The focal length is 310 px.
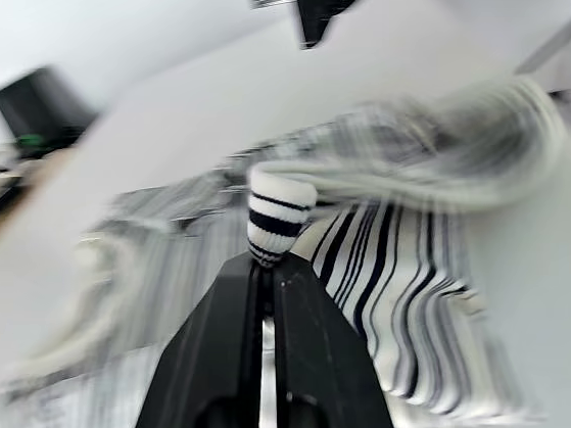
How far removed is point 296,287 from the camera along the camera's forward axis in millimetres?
70

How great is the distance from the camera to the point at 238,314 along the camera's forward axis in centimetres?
6.2

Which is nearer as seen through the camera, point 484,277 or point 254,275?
point 254,275

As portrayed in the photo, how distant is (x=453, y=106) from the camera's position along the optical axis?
0.810 feet

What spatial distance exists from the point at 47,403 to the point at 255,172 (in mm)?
233

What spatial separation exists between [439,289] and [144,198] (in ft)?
1.01

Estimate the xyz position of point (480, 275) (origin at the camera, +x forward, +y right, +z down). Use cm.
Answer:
(16.4, 10.2, 3.2)

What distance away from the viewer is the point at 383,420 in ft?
0.16

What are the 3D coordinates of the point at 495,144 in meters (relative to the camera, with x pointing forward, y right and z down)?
(0.206, 0.133, -0.043)

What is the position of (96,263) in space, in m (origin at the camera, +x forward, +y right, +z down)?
(0.290, -0.182, 0.047)

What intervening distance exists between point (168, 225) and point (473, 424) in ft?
0.88

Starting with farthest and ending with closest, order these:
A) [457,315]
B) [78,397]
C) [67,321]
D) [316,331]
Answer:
[67,321], [78,397], [457,315], [316,331]

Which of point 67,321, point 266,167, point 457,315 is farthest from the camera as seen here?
point 67,321

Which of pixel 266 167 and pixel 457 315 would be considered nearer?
pixel 266 167

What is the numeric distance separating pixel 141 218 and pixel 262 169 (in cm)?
27.7

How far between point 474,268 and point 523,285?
2.2 cm

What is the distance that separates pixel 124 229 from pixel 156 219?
0.127 feet

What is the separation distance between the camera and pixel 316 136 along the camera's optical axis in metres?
0.29

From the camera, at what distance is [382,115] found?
0.27 meters

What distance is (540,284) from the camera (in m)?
0.15

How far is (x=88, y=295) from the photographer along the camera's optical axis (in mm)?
260

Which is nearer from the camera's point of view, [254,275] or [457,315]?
[254,275]

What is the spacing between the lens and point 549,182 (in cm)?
19.2
